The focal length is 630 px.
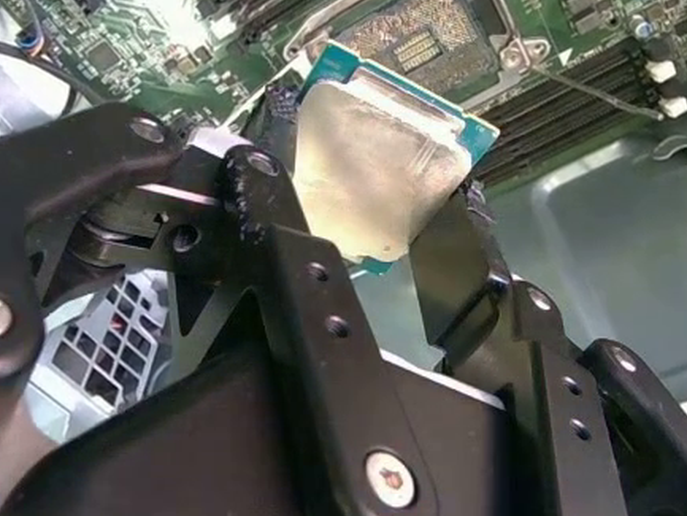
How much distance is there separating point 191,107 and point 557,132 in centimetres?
17.5

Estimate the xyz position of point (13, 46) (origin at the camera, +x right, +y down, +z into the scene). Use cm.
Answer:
(-14.3, -9.1, 26.1)

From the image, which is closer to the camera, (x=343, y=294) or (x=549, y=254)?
(x=343, y=294)

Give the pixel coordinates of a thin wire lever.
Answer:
(614, 100)

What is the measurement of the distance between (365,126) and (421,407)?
7.2 centimetres

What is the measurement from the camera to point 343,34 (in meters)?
0.266

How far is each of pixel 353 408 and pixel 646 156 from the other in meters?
0.275

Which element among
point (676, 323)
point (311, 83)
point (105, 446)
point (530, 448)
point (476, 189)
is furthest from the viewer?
point (676, 323)

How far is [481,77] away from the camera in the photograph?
28.1cm

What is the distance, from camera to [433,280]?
0.144 metres

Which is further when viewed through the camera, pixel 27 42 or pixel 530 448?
pixel 27 42

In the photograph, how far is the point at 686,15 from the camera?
0.873 ft

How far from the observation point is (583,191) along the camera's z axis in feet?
0.988

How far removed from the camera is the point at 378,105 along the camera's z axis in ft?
0.442

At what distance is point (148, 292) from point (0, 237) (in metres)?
0.317

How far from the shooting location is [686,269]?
0.240m

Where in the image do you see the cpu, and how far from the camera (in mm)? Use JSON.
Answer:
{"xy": [376, 170], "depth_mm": 145}

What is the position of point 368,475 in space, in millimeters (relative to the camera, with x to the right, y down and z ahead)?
(2, 21, 63)

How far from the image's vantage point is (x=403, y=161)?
0.143 metres
